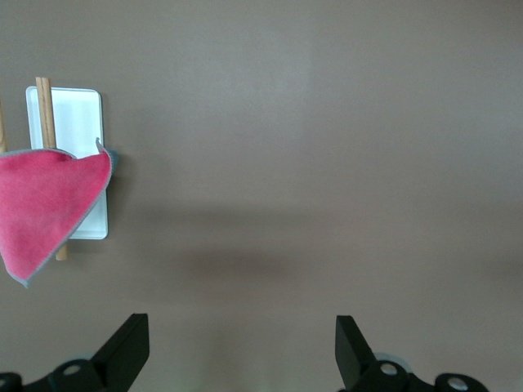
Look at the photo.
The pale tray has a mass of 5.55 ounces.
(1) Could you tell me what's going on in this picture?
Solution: A pink cloth with a grey edge hangs over wooden rods at the left, partly covering a pale tray on a plain greyish-brown surface. Two black gripper fingers reach in from the bottom of the view. The rest of the surface is empty apart from soft shadows and reflections.
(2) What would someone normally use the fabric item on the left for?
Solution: Wiping or drying things
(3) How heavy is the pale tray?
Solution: 5.55 ounces
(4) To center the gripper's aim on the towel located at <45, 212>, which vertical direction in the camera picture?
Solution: up
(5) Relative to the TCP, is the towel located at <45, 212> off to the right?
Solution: nope
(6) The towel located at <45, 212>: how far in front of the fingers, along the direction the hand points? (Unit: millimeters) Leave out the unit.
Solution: 251
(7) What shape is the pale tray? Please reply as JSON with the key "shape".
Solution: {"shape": "rounded rectangle"}
